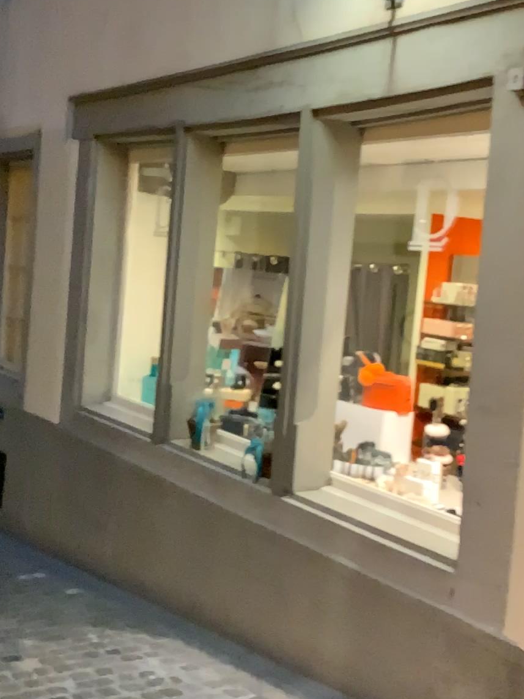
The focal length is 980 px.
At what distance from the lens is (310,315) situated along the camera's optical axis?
4244 millimetres

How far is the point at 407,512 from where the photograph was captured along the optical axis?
397 cm

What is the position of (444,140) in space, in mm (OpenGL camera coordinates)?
(707, 811, -3817)

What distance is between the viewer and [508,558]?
3239 mm

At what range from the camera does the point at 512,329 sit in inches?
128

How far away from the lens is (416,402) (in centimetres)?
495

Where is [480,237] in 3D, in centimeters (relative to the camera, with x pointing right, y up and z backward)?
(75, 38, -338)

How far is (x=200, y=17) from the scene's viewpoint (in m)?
4.76

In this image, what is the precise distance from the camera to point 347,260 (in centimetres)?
431

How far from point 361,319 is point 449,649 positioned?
4.91 ft

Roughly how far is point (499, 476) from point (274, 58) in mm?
2129

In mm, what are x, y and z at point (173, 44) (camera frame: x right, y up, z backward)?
(-447, 1546, -4887)

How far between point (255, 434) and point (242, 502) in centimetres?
32

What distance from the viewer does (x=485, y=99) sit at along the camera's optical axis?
3.43 metres

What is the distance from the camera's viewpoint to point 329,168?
419 centimetres
